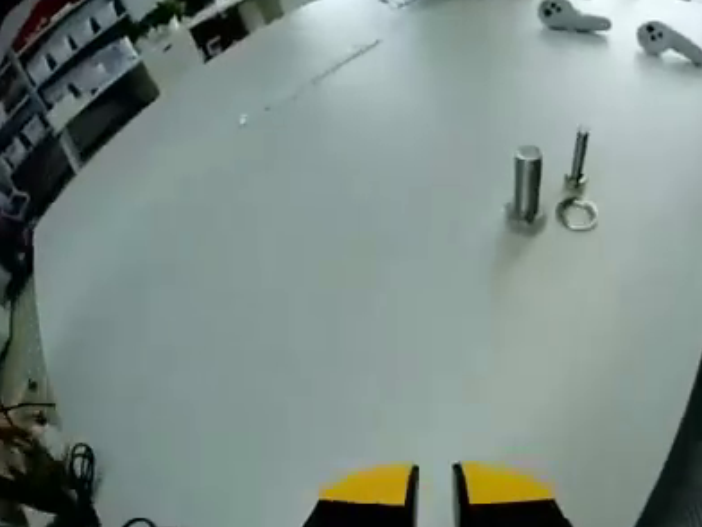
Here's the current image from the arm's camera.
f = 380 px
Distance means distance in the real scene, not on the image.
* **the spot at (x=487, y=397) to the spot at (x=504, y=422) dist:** 19 mm.
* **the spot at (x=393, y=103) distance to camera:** 446 mm.
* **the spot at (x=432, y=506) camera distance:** 182 mm.
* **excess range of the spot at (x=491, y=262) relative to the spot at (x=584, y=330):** 53 mm.
